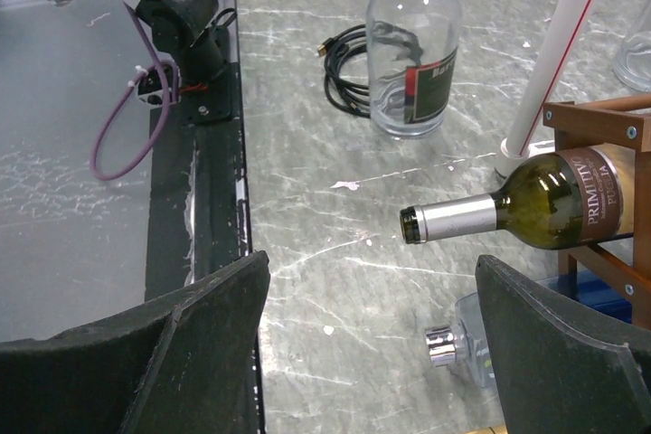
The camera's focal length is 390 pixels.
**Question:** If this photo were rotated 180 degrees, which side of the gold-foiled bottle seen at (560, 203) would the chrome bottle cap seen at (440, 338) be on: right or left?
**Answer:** right

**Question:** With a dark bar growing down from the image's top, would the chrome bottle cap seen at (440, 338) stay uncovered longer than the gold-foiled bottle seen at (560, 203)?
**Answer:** yes

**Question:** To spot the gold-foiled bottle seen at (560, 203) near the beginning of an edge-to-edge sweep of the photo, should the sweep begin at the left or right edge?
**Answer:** right

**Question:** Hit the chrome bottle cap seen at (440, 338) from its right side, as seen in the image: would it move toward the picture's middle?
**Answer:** yes

